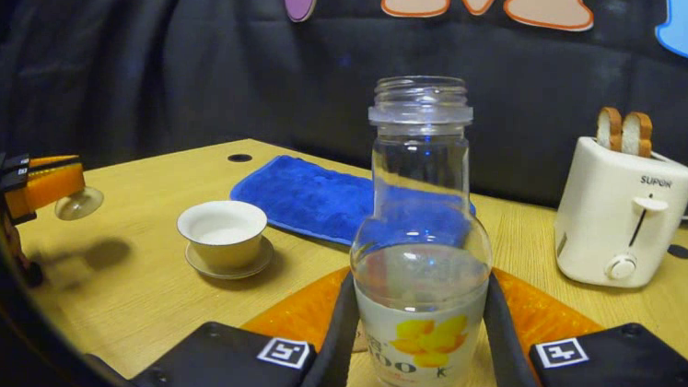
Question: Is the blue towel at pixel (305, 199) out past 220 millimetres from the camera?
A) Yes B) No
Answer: A) Yes

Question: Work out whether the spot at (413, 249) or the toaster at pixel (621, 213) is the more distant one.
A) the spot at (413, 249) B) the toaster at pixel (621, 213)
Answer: B) the toaster at pixel (621, 213)

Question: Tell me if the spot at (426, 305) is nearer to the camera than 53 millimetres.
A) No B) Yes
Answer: A) No

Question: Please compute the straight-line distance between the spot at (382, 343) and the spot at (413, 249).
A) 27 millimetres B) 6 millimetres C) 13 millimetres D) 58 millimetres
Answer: D) 58 millimetres

